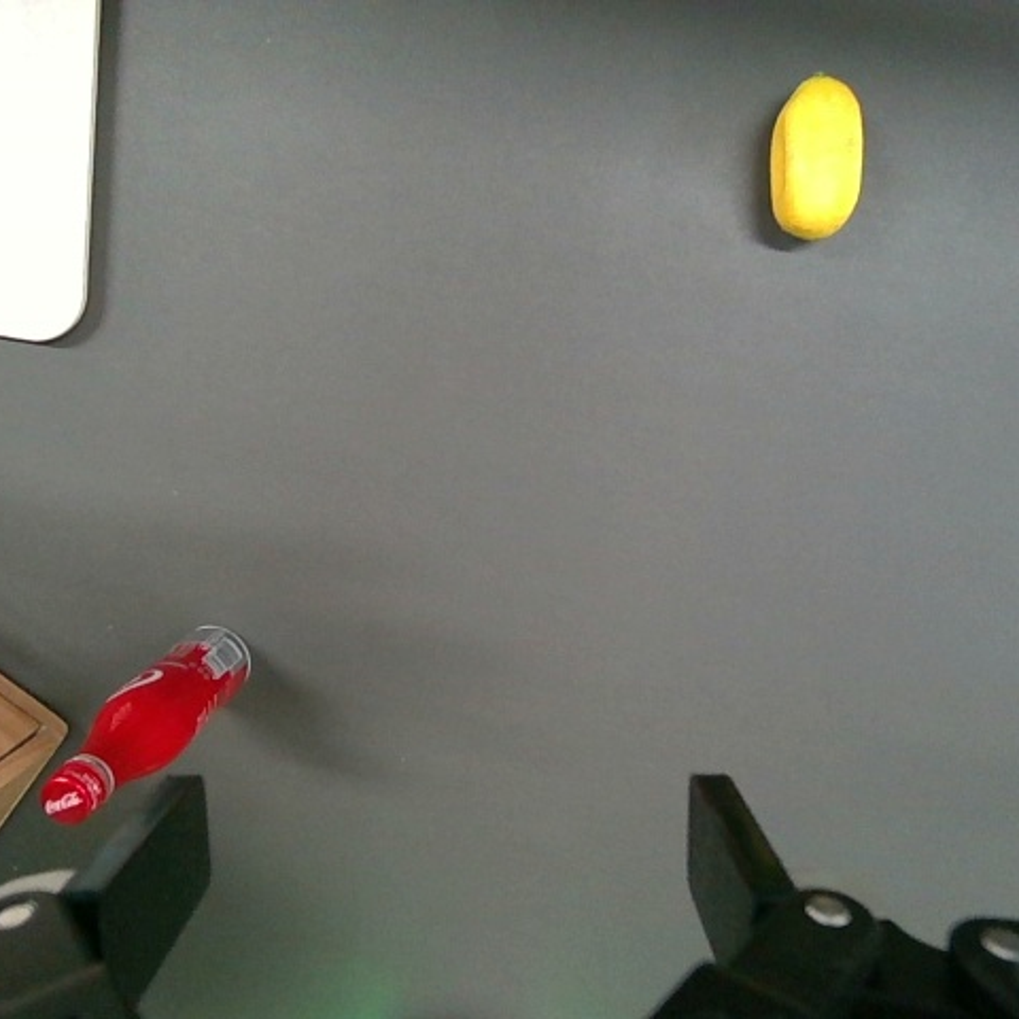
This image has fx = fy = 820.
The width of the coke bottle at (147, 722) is 0.051 m.
